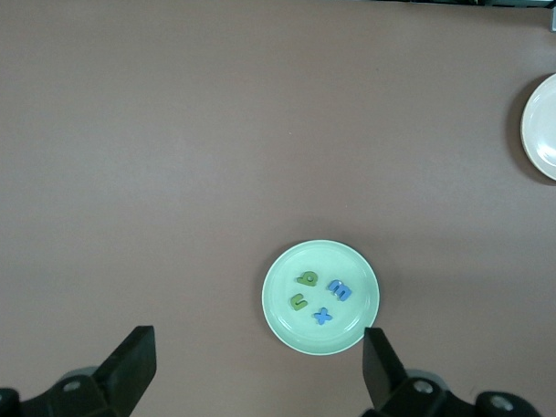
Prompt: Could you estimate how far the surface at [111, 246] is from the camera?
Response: The depth is 62.5cm.

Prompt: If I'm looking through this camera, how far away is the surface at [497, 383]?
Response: Maybe 63.2cm.

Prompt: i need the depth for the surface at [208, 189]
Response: The depth is 62.4cm.

